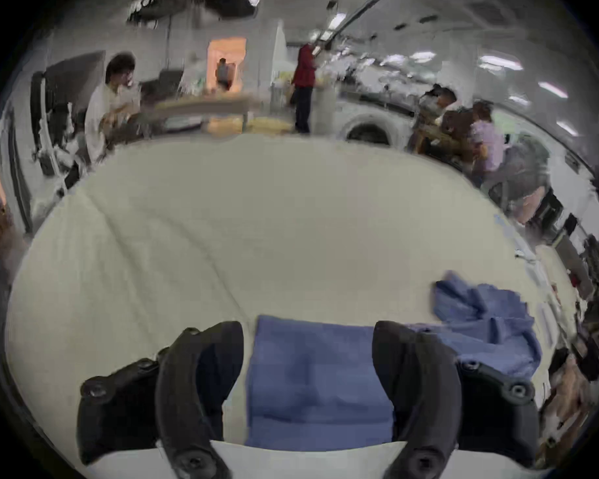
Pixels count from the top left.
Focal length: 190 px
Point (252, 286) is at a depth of 20.6 centimetres.
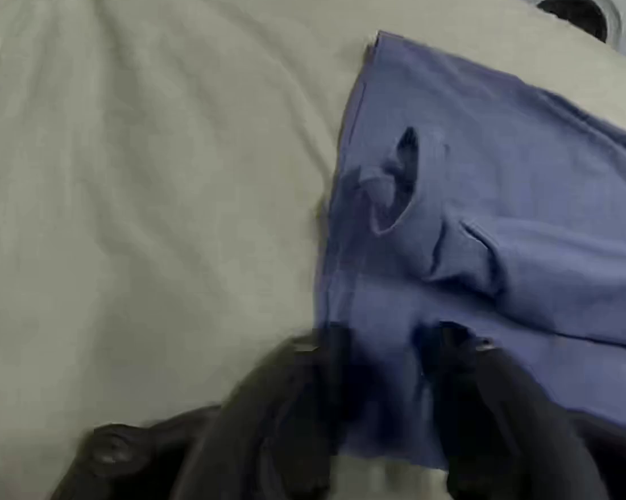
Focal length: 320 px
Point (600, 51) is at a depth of 42.9 centimetres.
